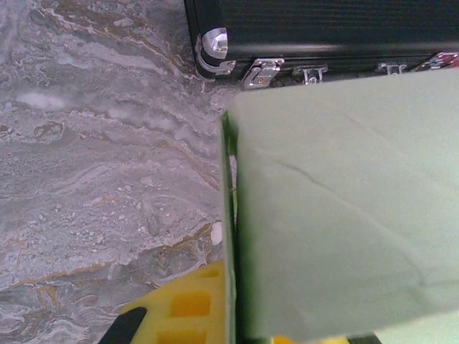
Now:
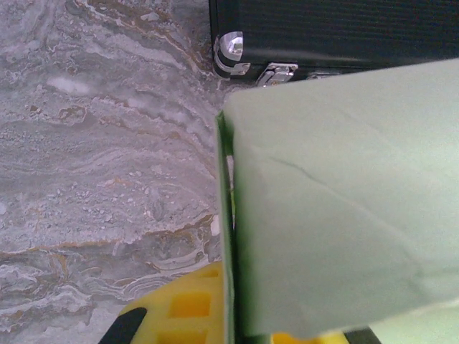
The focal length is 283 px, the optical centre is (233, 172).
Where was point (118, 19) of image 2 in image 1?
[90, 27]
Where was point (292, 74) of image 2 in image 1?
[278, 69]
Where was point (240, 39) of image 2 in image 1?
[224, 35]
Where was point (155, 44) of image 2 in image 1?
[132, 50]
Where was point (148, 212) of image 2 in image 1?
[142, 228]
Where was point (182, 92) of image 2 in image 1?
[166, 97]
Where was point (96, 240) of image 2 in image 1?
[88, 265]
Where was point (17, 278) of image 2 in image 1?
[1, 319]
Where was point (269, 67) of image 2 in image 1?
[255, 63]
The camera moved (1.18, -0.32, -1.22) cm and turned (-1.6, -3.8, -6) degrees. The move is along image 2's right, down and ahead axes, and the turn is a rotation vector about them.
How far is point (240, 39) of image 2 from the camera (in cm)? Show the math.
Same point in image 1: (224, 35)
Lens distortion: small
Corrected for the turn = (224, 35) rotated by (1.6, 3.8, 6) degrees = (258, 26)
Shift in x = 258 - 240 = 18 px
Pixels from centre = 258 - 233 = 25 px
Depth = (focal length * move right - pixels from centre * move ahead) / shift = (283 * 1.18 - 25 * (-1.22)) / 18 = (333.94 - (-30.5)) / 18 = 364.44 / 18 = 20.2 cm
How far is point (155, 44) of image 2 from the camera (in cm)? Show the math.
Same point in image 1: (132, 50)
Lens distortion: small
Corrected for the turn = (132, 50) rotated by (1.6, 3.8, 6) degrees = (165, 34)
Shift in x = 165 - 155 = 10 px
Pixels from centre = 165 - 233 = -68 px
Depth = (focal length * move right - pixels from centre * move ahead) / shift = (283 * 1.18 - (-68) * (-1.22)) / 10 = (333.94 - 82.96) / 10 = 250.98 / 10 = 25.1 cm
